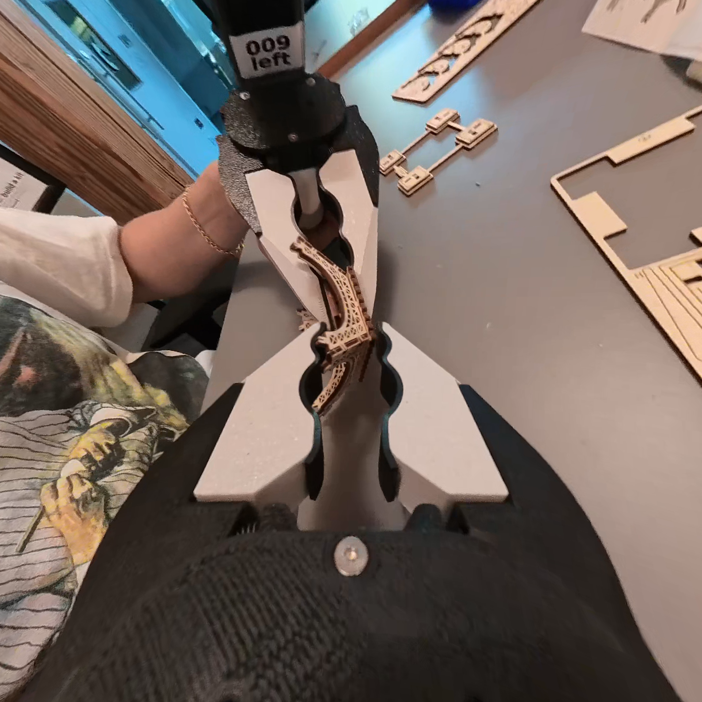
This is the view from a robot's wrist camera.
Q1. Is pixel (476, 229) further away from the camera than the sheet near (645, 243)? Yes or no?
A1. Yes

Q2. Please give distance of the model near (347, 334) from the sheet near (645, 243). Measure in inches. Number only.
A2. 5.8

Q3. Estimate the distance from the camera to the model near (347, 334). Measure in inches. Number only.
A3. 5.1

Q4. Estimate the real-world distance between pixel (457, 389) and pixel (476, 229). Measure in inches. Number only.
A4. 6.0

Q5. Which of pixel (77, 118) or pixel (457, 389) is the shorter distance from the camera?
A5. pixel (457, 389)

